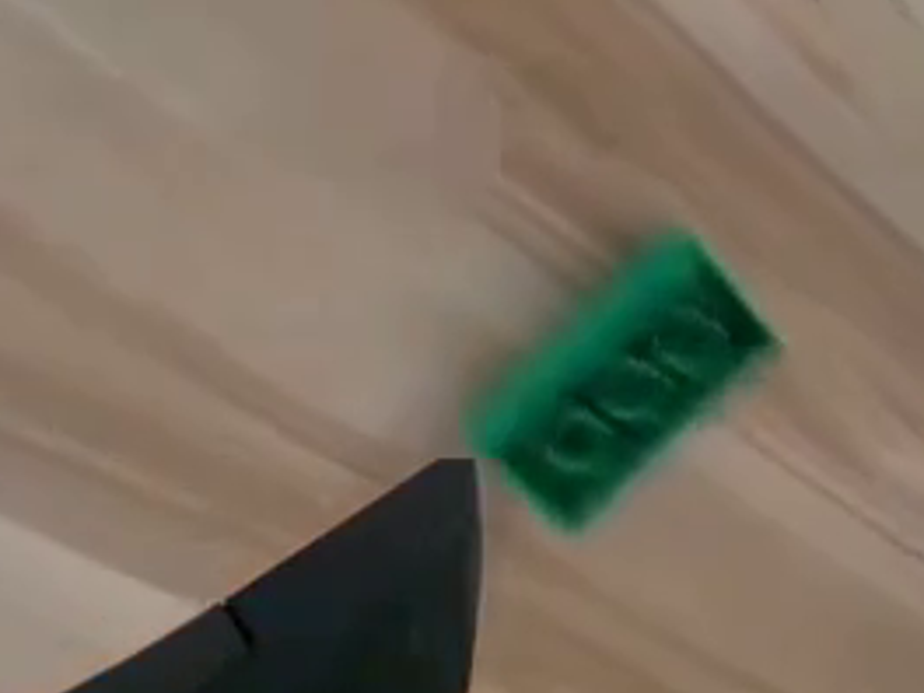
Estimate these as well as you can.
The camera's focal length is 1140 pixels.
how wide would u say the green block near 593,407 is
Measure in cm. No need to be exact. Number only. 3
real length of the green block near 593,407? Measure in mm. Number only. 65
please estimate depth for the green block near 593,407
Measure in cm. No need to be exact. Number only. 25
